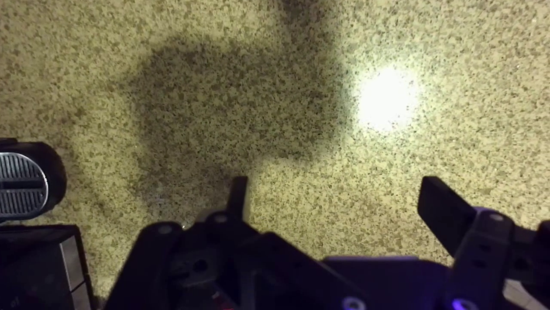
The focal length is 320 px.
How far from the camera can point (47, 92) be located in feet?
1.43

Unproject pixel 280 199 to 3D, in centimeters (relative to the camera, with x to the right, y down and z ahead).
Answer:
(0.5, 6.0, 43.5)

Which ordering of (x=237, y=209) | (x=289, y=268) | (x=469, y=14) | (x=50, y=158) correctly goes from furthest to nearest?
(x=50, y=158)
(x=469, y=14)
(x=237, y=209)
(x=289, y=268)

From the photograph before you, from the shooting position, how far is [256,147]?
42.4 cm

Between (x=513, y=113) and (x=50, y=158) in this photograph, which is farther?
(x=50, y=158)

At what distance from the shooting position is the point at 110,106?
0.43 m

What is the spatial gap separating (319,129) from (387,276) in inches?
13.04

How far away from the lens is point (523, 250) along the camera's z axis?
0.11 meters

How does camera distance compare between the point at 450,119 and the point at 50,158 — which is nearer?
the point at 450,119

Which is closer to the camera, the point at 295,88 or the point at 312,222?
the point at 295,88

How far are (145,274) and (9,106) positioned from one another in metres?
0.51

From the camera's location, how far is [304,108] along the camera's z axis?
409 millimetres

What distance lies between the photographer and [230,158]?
0.43m

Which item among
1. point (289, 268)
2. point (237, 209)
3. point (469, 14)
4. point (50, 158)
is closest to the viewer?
point (289, 268)

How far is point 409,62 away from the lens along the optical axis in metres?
0.39

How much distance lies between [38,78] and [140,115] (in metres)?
0.15

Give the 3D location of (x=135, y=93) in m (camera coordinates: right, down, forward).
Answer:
(-0.191, -0.084, 0.426)

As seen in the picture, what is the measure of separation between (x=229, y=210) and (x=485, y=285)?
0.281 feet

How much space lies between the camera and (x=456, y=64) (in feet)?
1.25

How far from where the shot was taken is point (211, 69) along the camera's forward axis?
0.41 m

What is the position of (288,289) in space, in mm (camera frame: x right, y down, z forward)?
(3, 33, 78)

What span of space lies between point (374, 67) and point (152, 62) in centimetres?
28.6

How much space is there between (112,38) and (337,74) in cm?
29.8
